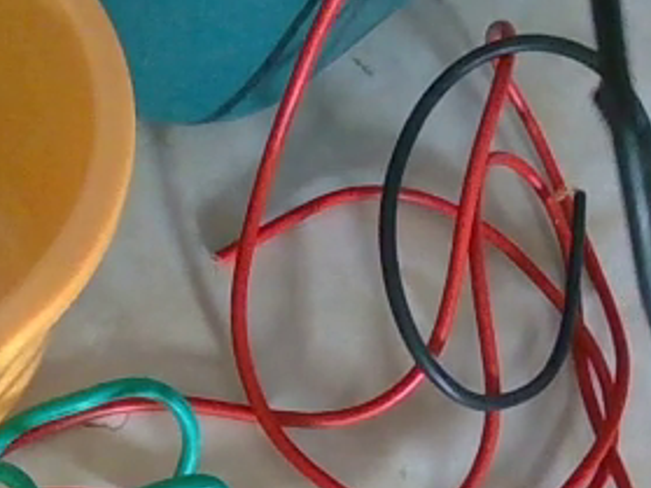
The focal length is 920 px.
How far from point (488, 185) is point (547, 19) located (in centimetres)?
6.9

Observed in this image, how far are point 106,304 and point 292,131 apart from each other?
65mm

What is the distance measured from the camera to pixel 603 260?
0.233m

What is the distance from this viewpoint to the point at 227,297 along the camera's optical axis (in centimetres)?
19.9

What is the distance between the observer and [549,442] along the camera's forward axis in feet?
0.659

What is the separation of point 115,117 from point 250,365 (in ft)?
0.218

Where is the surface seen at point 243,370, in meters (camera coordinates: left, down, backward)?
(0.016, 0.025, -0.182)

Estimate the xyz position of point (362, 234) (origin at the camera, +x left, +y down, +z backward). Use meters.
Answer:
(-0.009, -0.002, -0.217)

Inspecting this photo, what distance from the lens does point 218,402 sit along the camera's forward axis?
0.183 metres

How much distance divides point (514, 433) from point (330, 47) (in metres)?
0.097

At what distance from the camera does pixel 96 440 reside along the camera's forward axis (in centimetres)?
17.5

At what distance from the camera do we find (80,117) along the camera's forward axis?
0.141 m

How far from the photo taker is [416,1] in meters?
0.263

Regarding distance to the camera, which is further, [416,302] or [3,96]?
[416,302]

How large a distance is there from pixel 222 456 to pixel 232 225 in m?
0.054

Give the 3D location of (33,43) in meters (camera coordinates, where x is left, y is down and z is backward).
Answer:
(0.045, -0.031, -0.151)

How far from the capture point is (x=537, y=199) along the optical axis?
0.237 m

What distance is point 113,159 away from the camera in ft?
0.426

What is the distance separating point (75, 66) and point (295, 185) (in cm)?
8.4
